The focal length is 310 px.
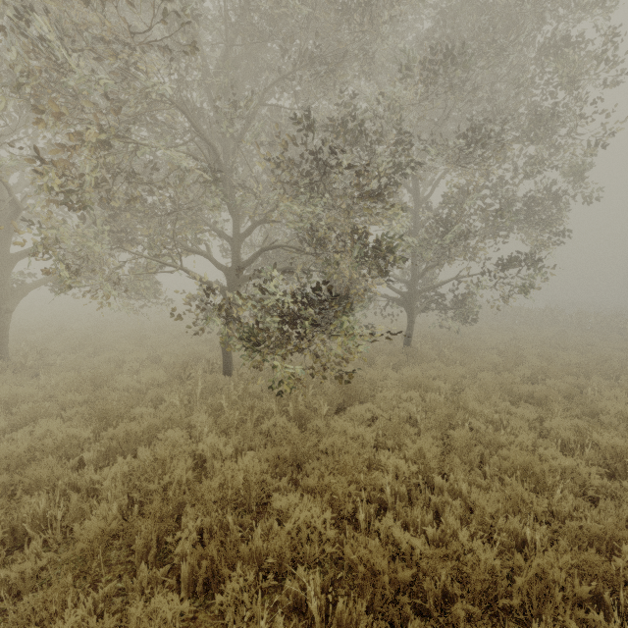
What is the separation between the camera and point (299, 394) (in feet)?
22.7

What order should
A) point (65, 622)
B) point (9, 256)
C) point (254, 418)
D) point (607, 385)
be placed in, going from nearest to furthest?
point (65, 622), point (254, 418), point (9, 256), point (607, 385)

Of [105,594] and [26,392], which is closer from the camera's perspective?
[105,594]

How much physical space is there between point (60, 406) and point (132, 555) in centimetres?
519

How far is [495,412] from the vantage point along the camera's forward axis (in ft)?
23.8

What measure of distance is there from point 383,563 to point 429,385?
629cm

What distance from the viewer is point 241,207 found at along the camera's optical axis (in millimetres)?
9211

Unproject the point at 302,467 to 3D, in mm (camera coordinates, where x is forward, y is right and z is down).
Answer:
(5230, -188, 2558)

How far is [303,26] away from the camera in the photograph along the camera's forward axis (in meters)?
7.23

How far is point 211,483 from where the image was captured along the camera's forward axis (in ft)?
13.0

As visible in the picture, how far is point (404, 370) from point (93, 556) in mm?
8554

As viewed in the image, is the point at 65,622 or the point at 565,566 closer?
the point at 65,622

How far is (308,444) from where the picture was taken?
542 centimetres

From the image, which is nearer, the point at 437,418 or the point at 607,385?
the point at 437,418

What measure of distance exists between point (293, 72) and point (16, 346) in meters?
12.1

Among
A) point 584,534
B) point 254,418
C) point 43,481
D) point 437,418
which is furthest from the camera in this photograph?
point 437,418

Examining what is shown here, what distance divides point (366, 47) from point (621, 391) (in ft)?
37.4

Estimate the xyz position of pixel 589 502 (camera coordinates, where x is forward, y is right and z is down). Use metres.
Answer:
(4.50, 3.94, 2.70)

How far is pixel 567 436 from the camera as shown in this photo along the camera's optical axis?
6203mm

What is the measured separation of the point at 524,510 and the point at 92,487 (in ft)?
18.9

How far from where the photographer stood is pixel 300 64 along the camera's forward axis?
7.13 meters

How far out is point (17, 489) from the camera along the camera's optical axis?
14.5ft

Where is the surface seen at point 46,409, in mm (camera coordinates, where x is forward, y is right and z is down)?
(6297, -5362, 1919)
